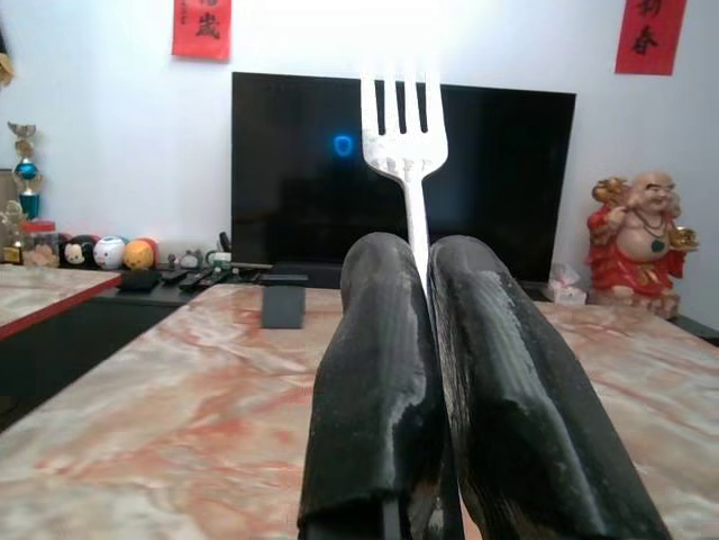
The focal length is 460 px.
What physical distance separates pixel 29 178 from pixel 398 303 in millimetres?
1840

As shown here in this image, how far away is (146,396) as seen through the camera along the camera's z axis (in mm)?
452

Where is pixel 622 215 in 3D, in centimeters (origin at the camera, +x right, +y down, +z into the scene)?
(78.3, -13.8, 130.5)

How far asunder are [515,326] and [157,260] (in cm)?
165.5

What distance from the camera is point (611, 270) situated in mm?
1337

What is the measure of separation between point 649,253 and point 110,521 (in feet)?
4.752

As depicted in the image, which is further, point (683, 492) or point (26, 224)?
point (26, 224)

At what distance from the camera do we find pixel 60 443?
14.65 inches

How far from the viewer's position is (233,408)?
17.25 inches

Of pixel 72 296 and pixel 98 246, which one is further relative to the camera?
pixel 98 246

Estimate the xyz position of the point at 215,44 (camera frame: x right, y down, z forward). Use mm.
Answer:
(-457, -703, 1441)

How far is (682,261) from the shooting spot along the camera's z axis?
1348 millimetres

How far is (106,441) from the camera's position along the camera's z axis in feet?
1.240

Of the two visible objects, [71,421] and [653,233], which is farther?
[653,233]

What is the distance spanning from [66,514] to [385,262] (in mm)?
338

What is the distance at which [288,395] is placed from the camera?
46.8 cm

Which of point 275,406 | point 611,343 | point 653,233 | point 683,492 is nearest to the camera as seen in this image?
point 683,492

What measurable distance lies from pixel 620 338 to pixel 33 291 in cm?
99.7

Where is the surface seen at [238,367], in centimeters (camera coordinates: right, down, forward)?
(-13.9, 12.3, 52.7)

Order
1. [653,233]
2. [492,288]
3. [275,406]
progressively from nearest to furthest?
[492,288], [275,406], [653,233]

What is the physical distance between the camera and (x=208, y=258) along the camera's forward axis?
151.7 cm

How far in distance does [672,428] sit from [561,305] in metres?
0.427

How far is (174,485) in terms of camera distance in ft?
1.082
